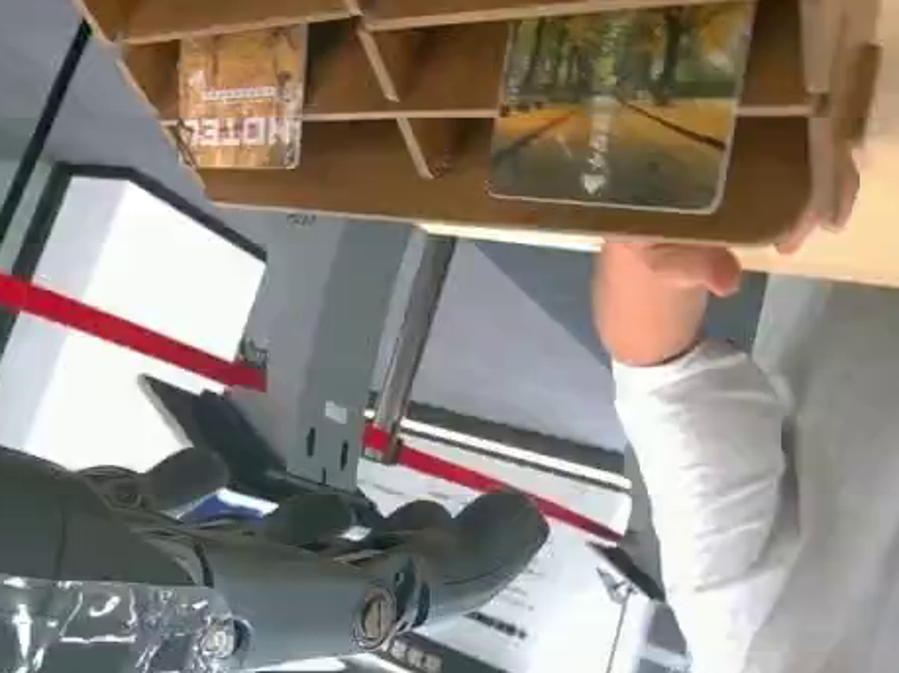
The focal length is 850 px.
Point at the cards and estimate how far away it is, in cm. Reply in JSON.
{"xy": [623, 132], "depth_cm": 18.1}
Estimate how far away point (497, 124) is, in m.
0.198
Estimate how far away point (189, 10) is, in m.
0.236
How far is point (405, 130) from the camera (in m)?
0.222
